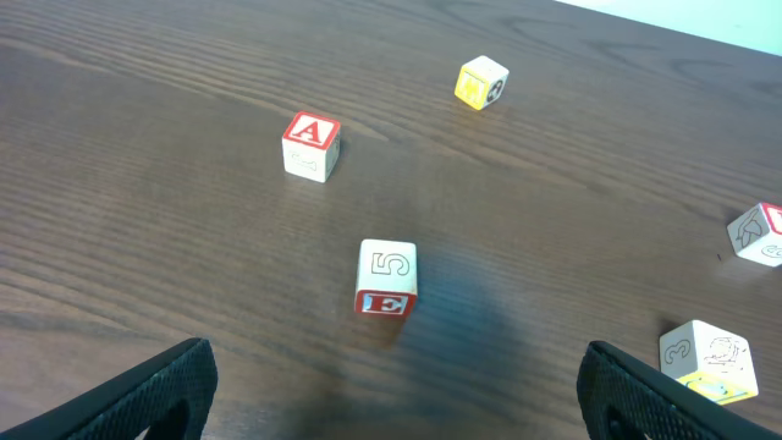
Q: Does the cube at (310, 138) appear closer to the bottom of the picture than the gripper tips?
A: No.
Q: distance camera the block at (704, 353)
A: About 20.4 centimeters.
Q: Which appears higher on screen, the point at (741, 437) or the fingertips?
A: The fingertips.
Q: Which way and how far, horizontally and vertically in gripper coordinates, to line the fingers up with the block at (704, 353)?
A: Right: 16.2 centimeters, down: 7.9 centimeters.
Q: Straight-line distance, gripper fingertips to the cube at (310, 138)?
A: About 18.5 centimeters.
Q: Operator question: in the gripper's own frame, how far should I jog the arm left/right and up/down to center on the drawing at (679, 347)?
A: Right: 15.9 centimeters, down: 8.7 centimeters.
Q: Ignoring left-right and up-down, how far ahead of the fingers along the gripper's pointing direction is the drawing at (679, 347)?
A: About 9.4 centimeters.
